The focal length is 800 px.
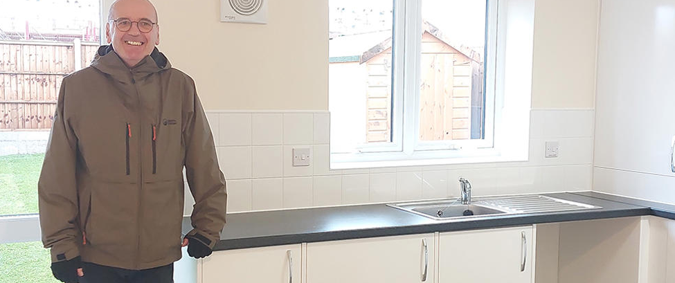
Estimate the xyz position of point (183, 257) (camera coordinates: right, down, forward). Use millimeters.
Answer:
(-590, 445, 3050)

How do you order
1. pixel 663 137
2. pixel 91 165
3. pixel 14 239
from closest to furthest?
1. pixel 91 165
2. pixel 14 239
3. pixel 663 137

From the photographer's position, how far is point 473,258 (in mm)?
3239

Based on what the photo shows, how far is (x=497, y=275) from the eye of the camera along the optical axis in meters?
3.30

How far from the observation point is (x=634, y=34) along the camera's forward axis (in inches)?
153

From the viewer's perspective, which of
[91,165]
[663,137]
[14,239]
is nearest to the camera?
[91,165]

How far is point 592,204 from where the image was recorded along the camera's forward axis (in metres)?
3.69

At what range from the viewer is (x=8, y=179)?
3156 mm

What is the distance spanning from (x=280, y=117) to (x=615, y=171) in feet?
5.82

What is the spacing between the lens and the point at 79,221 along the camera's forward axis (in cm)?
255

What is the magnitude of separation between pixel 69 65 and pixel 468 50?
6.51ft

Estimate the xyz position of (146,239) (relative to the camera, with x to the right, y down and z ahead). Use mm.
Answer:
(-612, 315, 2558)

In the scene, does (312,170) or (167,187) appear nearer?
(167,187)

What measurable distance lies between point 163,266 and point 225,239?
24 cm

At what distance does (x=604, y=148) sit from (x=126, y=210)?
257 cm

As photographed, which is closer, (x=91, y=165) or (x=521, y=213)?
(x=91, y=165)

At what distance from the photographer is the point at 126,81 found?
2.56 meters

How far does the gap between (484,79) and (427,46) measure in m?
0.40

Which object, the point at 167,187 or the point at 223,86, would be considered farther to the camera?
the point at 223,86

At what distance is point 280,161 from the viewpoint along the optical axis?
3.46 m

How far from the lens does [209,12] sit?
3.27m

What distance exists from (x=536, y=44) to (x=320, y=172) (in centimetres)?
131

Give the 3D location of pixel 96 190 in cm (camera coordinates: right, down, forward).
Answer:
(-76, 16, 252)
